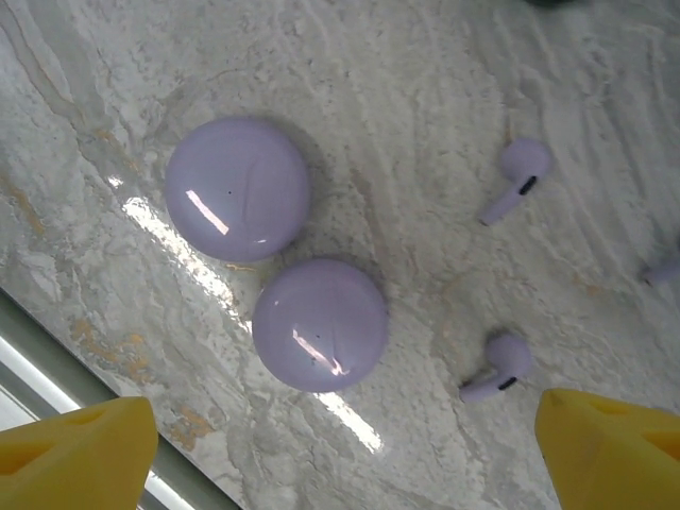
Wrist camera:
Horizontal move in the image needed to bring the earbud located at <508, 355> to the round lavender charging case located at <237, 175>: left.
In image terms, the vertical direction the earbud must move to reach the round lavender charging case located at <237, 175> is up.
